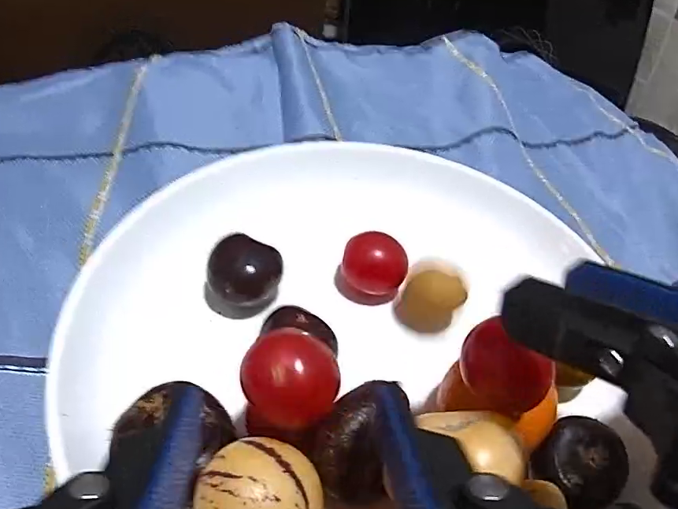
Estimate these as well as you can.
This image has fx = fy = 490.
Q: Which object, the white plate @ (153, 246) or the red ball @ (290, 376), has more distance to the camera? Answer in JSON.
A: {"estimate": "white plate"}
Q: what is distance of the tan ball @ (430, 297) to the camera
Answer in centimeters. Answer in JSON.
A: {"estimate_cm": 19.9}
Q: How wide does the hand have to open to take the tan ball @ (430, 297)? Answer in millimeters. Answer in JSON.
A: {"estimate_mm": 25}
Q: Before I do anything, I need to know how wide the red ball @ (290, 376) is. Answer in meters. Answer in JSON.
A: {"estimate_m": 0.031}
